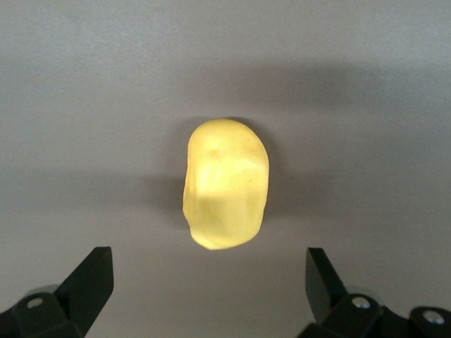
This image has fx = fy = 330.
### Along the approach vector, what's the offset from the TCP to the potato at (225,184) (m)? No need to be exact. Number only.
0.05

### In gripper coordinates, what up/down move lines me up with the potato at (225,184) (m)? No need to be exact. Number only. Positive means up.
0.03

